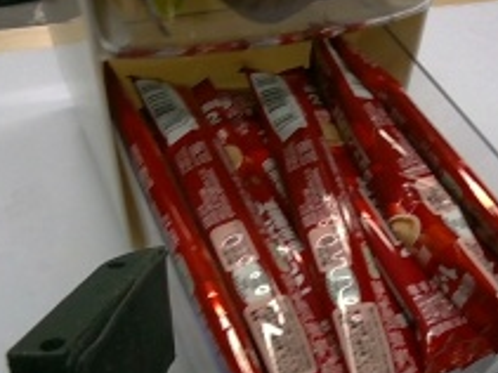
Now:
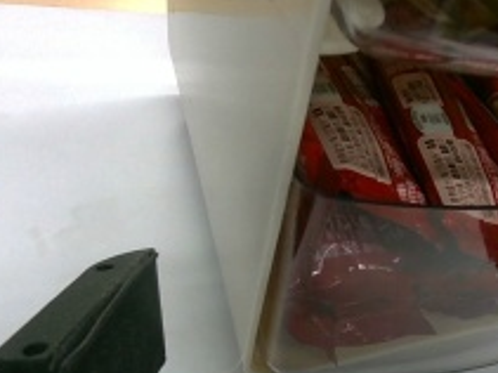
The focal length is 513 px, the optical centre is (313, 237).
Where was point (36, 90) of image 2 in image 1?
out of view
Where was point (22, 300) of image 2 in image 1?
out of view
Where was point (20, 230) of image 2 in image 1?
out of view
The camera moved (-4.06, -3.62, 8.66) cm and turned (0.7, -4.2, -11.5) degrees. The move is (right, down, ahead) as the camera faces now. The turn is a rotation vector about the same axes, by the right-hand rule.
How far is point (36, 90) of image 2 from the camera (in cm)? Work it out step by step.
Match in image 1: out of view, so can't triangulate
Depth ≈ 21.3 cm
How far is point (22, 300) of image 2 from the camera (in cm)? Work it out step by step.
Match in image 1: out of view, so can't triangulate
Depth ≈ 14.6 cm
